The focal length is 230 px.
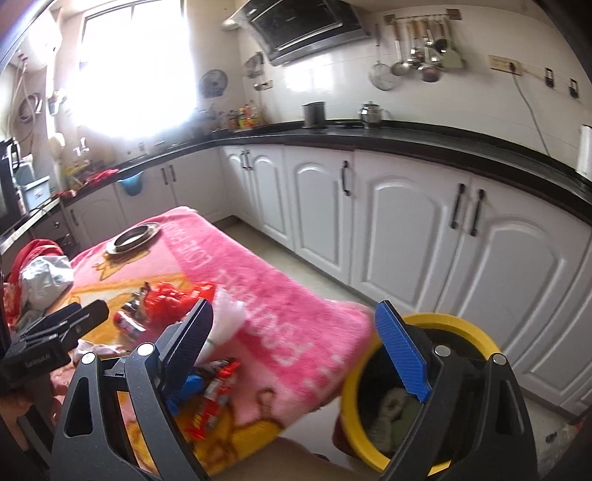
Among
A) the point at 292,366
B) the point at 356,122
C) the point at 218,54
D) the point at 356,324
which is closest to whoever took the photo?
the point at 292,366

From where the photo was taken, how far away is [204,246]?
1.644 ft

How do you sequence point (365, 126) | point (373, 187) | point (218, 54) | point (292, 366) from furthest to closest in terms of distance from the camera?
1. point (218, 54)
2. point (365, 126)
3. point (373, 187)
4. point (292, 366)

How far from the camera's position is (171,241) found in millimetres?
544

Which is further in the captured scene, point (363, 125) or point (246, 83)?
point (246, 83)

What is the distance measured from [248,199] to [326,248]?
28.15 inches

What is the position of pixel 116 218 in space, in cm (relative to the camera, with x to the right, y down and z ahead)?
(-124.0, -17.4, 122.2)

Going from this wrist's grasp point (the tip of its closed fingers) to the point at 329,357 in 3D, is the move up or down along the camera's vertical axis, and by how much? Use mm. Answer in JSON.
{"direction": "down", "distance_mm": 100}

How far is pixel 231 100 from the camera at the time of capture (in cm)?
187.3

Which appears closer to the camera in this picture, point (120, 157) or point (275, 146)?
point (275, 146)

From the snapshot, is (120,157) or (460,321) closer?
(460,321)

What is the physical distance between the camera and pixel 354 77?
3.395ft

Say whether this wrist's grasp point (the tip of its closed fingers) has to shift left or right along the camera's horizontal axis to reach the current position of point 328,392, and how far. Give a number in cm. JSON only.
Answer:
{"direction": "right", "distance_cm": 3.9}

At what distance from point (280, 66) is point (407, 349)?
198.5 centimetres

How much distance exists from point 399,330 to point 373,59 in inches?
53.30

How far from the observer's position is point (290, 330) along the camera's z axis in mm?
288

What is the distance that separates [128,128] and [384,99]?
2.018 metres

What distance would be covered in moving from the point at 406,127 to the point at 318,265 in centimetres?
86.6

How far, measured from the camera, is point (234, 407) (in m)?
0.193

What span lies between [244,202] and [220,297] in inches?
53.31

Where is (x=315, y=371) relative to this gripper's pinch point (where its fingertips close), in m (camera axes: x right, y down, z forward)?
(0.023, 0.110, 0.101)

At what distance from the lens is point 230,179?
5.198 feet

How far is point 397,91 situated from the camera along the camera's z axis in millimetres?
898

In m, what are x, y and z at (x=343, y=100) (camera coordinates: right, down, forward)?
(0.302, -0.880, 1.185)

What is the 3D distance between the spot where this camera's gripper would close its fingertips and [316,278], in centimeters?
108.8

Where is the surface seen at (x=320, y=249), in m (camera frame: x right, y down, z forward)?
(0.122, 0.030, 1.060)

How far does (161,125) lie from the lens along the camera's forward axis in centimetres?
159.5
